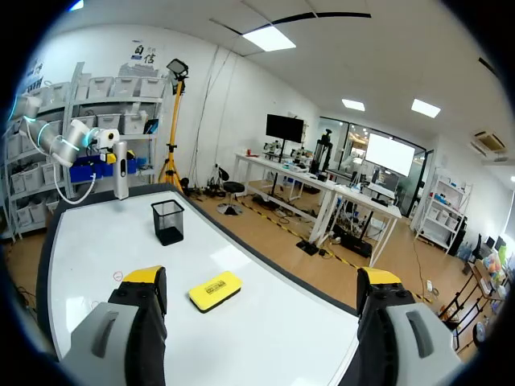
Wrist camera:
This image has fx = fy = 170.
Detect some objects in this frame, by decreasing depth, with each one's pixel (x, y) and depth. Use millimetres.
1. black monitor: [289, 129]; 2350 mm
2. black stool: [232, 188]; 2096 mm
3. white desk: [327, 187]; 1677 mm
4. white projection screen: [397, 157]; 1452 mm
5. white desk: [391, 212]; 1303 mm
6. white storage bin: [134, 123]; 1285 mm
7. white storage bin: [150, 87]; 1216 mm
8. black mesh pen holder: [167, 214]; 374 mm
9. yellow whiteboard eraser: [206, 296]; 266 mm

